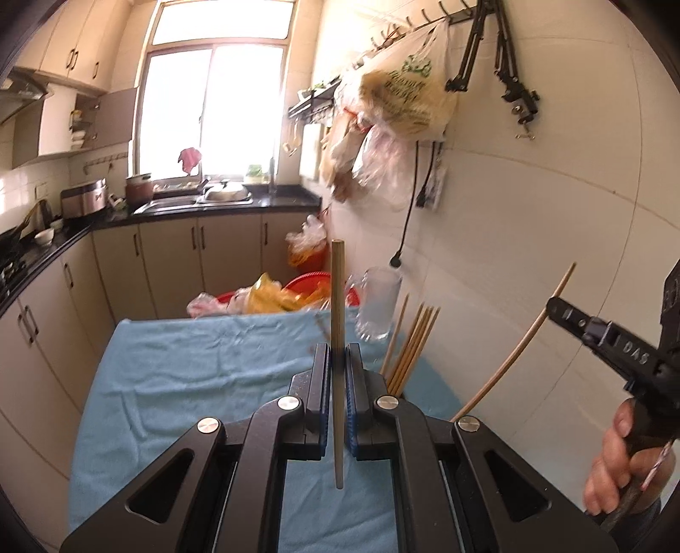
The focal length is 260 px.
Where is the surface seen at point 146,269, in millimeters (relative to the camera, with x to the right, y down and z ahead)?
(-1133, -85, 1243)

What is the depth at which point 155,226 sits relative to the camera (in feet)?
3.842

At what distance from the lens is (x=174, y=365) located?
42.2 centimetres

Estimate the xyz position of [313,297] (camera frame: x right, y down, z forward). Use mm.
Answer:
(-97, 56, 1010)

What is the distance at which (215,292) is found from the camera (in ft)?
4.875

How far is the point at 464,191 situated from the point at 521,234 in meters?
0.181

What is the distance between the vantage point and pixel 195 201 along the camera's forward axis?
1.396 meters

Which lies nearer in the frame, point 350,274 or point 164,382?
point 164,382

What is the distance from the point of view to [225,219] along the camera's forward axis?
1.323 metres

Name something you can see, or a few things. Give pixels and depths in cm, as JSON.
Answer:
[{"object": "wooden chopstick", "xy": [338, 353], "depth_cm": 11.7}, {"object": "blue cloth", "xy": [191, 374], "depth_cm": 41.4}]

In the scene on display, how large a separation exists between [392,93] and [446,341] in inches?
24.23

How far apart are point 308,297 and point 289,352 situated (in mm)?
509

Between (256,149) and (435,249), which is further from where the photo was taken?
(256,149)

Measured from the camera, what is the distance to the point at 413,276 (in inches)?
29.66

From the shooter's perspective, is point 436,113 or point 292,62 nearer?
point 436,113

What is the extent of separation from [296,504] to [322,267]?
4.049ft

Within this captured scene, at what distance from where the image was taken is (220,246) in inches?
54.25

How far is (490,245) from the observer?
0.487 meters
